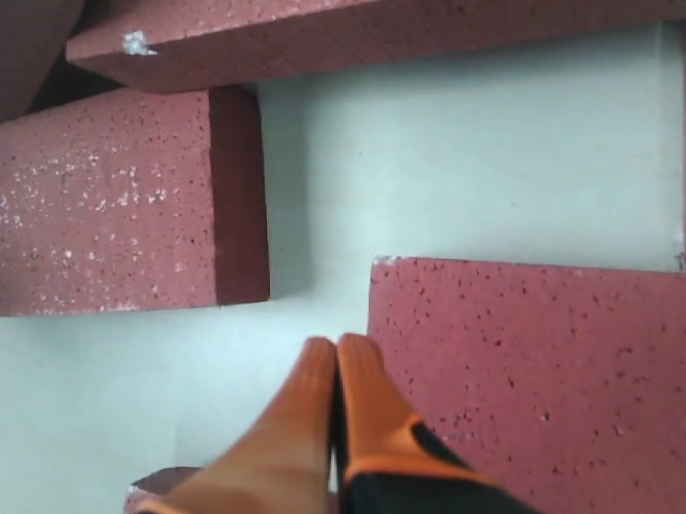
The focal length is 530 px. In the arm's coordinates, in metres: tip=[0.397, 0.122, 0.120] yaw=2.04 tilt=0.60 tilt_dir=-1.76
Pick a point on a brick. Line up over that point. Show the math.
Brick: pixel (543, 369)
Spot straight below the gripper: (448, 320)
Offset right in the picture ≈ 0.033 m
Offset up in the picture ≈ -0.014 m
Picture right, in the arm's axes = (cos(yaw), sin(yaw)) = (cos(2.04), sin(2.04)) = (-0.452, 0.892)
Picture up, in the arm's axes = (-sin(yaw), cos(yaw)) = (-0.892, -0.452)
Move = offset right × picture right + offset up × picture up = 0.033 × (-0.452, 0.892) + (-0.014) × (-0.892, -0.452) = (-0.002, 0.036) m
New position = tip + move = (0.397, 0.122) + (-0.002, 0.036) = (0.395, 0.158) m
Distance to move = √((-0.002)² + 0.036²) = 0.036 m
Lined up before the move (within 0.02 m)? 0.036 ≥ 0.02, so no
